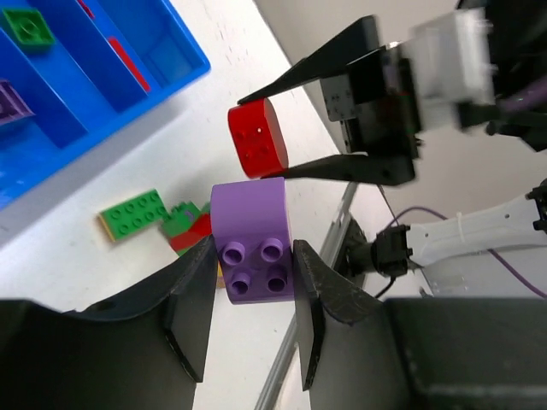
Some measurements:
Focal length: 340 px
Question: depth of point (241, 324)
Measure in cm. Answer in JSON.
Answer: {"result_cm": 45.0}

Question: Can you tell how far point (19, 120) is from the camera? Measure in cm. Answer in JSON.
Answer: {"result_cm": 26.6}

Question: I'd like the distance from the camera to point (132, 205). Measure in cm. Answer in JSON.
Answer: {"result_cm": 33.8}

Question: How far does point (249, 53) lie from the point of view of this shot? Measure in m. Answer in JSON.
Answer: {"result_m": 0.616}

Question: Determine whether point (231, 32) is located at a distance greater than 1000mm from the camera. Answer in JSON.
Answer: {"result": false}

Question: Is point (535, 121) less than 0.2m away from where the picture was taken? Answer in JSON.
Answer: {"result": false}

